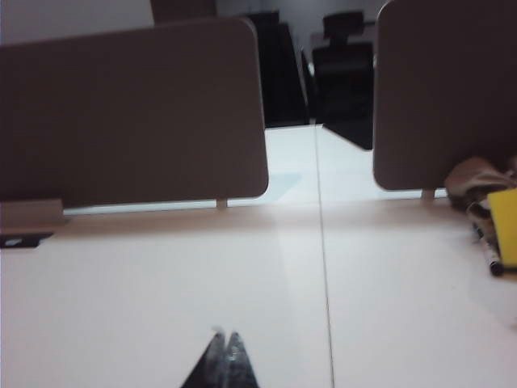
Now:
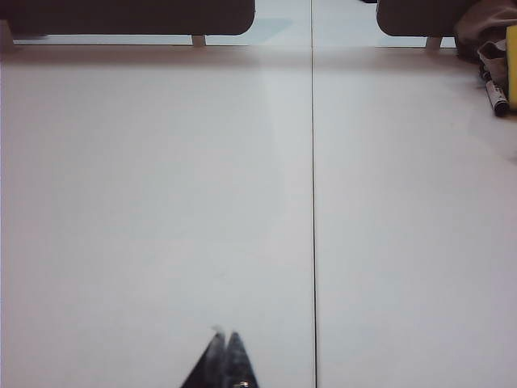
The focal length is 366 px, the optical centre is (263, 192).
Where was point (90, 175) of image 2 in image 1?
[130, 361]
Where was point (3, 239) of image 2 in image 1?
out of view
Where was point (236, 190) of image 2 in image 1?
[259, 374]
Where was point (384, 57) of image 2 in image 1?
[386, 211]
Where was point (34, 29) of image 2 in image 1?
[83, 203]
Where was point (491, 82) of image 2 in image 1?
[484, 239]
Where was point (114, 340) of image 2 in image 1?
out of view
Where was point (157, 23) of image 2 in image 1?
[187, 193]
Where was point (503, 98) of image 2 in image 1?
[496, 258]
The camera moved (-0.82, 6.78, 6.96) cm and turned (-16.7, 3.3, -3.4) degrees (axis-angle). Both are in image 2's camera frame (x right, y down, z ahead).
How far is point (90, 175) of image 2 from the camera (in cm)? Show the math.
In image 1: (130, 361)
Lens distortion: small
Without the rotation = (130, 361) rotated by (16.7, -3.3, 3.4) degrees = (111, 238)
Disparity in y = 238 − 175 = 63 px
Pixels from centre = 238 − 192 = 46 px
Depth = (focal length × move down − pixels from centre × move ahead) ÷ disparity = (366 × 6.78 − 46 × 6.96) ÷ 63 = (2481.48 − 320.16) ÷ 63 = 2161.32 ÷ 63 = 34.3 cm
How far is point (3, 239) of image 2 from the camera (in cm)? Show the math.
In image 1: out of view, so can't triangulate
Depth by eye ≈ 28.3 cm
